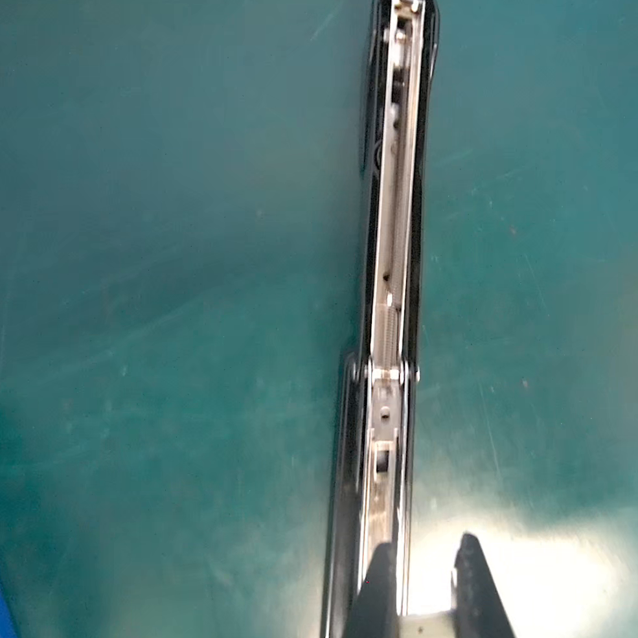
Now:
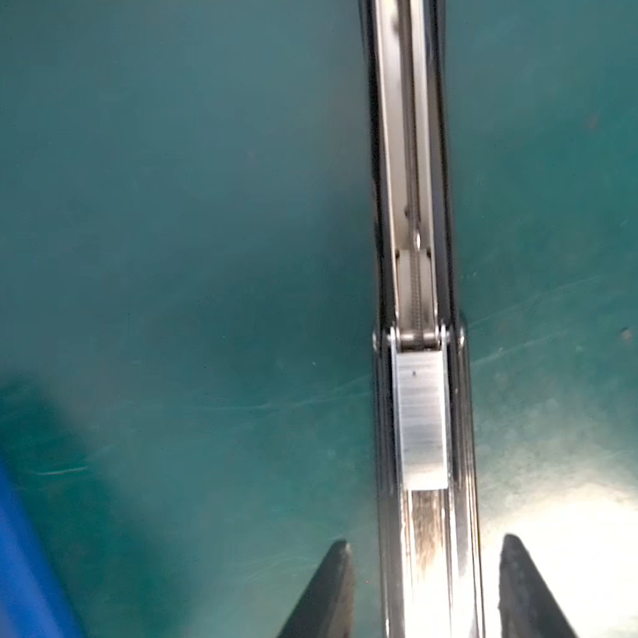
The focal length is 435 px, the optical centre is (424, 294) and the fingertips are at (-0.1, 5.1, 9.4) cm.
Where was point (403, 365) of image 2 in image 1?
[375, 393]
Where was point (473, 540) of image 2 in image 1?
[405, 535]
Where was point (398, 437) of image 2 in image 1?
[365, 445]
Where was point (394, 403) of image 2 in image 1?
[365, 424]
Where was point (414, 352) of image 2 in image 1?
[383, 383]
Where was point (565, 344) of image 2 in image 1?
[483, 386]
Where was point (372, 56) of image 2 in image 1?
[373, 164]
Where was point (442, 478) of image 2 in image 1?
[391, 486]
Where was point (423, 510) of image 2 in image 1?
[376, 513]
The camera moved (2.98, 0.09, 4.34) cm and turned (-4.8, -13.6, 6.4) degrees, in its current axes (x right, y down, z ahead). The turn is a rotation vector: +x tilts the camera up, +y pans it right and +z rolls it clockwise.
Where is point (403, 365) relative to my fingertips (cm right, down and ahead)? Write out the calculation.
Match in image 1: (375, 393)
Lens distortion: small
Corrected for the turn = (375, 393) rotated by (4.8, 13.6, -6.4) degrees = (488, 355)
Parallax in x = 488 - 403 = 85 px
Pixels from centre = 488 - 424 = 64 px
Depth = (focal length * move right - pixels from centre * move ahead) / parallax = (435 * 2.98 - 64 * 4.34) / 85 = (1296.3 - 277.76) / 85 = 1018.54 / 85 = 12.0 cm
Right of the camera ≈ -0.6 cm
Down from the camera ≈ 1.8 cm
Offset = (right, down, depth) - fingertips = (-0.6, 1.8, 12.0) - (-0.1, 5.1, 9.4) = (-0.5, -3.3, 2.6) cm
Between the fingers? no
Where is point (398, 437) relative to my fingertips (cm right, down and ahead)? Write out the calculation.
Match in image 1: (365, 445)
Lens distortion: small
Corrected for the turn = (365, 445) rotated by (4.8, 13.6, -6.4) degrees = (484, 405)
Parallax in x = 484 - 398 = 86 px
Pixels from centre = 484 - 424 = 60 px
Depth = (focal length * move right - pixels from centre * move ahead) / parallax = (435 * 2.98 - 60 * 4.34) / 86 = (1296.3 - 260.4) / 86 = 1035.9 / 86 = 12.0 cm
Right of the camera ≈ -0.7 cm
Down from the camera ≈ 3.7 cm
Offset = (right, down, depth) - fingertips = (-0.7, 3.7, 12.0) - (-0.1, 5.1, 9.4) = (-0.6, -1.4, 2.6) cm
Between the fingers? no
